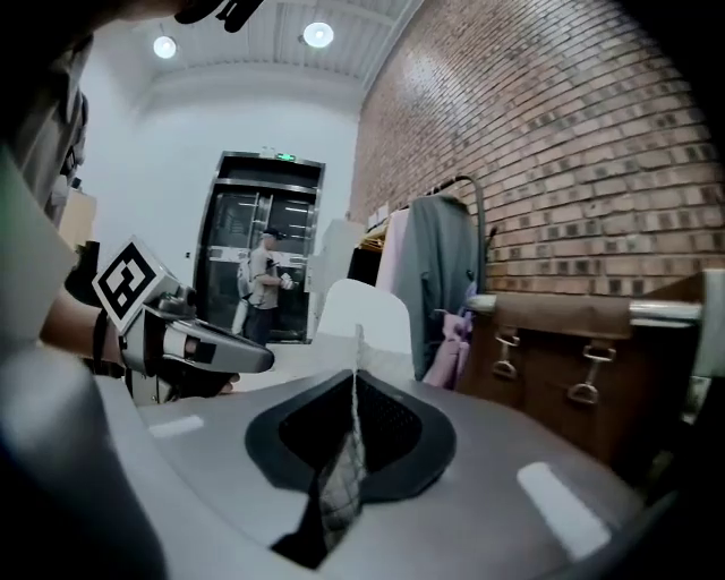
Input: Distance of point (374, 185) from the lens? Roughly is fine.
Output: ~1.9 m
Input: Could you estimate how far the green sign near (284, 158) is from the camera? Roughly is fine.
Output: ~2.4 m
Input: does point (421, 230) sit further than 0.3 m away from the lens
True or false?
Output: True
